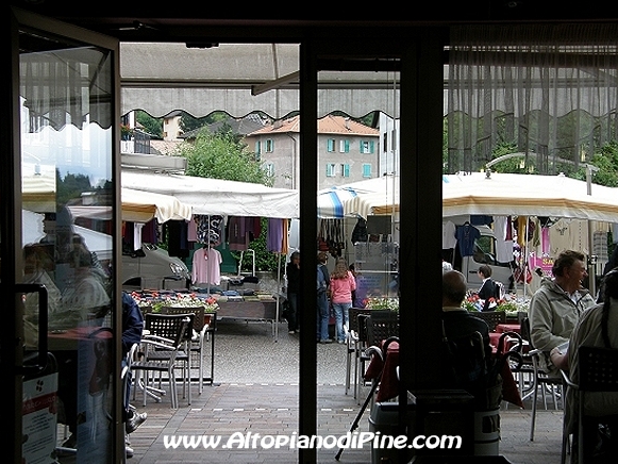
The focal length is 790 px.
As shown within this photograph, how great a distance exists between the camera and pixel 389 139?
4.55 meters

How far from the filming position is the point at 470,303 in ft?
27.9

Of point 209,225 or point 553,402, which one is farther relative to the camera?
point 209,225

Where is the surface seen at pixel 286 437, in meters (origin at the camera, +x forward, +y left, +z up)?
(6.25, 0.18, -1.62)

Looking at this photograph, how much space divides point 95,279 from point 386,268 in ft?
5.43

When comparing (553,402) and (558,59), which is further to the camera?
(553,402)

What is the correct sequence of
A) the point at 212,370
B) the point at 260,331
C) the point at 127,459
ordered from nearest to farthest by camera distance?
the point at 127,459 → the point at 212,370 → the point at 260,331

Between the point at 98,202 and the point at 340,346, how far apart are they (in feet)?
5.35

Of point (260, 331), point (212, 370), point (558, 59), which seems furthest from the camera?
point (260, 331)

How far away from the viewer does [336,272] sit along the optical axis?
4691 mm

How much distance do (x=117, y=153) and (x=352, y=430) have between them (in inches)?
84.2

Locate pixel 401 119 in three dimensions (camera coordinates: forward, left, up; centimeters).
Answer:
(447, -52, 63)

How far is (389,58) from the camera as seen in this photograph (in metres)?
4.50

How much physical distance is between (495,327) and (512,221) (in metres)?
4.03

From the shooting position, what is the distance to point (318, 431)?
4.58m

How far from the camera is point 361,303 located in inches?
183

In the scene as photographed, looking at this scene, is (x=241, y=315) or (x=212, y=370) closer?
(x=212, y=370)

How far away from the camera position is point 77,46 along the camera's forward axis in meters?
4.22

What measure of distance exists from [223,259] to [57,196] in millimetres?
17732

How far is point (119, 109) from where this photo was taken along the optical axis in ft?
14.9

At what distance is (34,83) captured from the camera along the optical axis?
4.04 meters

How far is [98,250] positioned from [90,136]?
0.64 metres

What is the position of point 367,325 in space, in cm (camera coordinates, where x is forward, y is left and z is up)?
(478, -35, -56)
